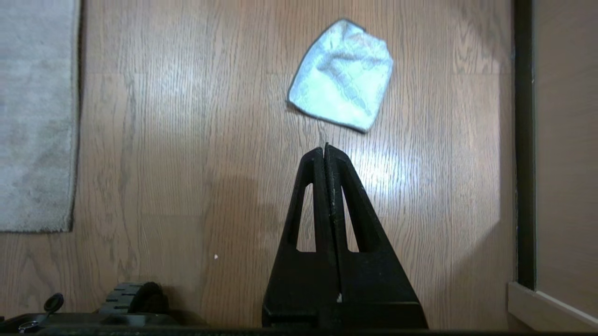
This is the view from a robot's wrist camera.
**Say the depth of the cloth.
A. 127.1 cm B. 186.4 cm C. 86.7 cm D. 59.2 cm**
D. 59.2 cm

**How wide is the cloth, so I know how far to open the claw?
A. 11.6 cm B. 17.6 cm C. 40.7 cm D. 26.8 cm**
B. 17.6 cm

